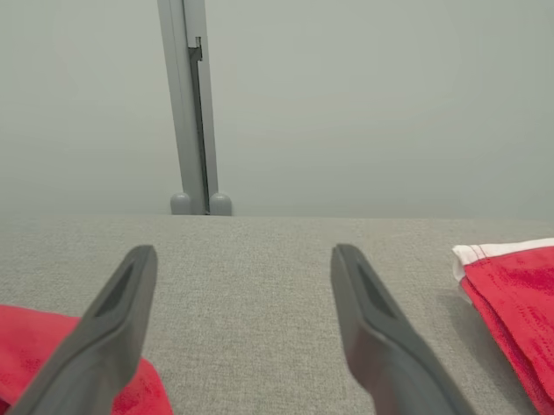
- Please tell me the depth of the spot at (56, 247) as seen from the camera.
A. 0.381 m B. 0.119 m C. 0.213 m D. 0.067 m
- A.
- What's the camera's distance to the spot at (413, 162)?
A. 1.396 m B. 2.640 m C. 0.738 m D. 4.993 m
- C.
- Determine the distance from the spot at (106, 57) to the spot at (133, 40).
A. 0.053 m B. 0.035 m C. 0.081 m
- A.
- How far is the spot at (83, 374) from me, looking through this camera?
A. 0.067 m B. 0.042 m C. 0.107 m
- A.
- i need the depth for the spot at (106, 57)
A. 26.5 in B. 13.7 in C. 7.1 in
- A.
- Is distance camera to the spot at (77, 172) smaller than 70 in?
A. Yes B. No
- A.
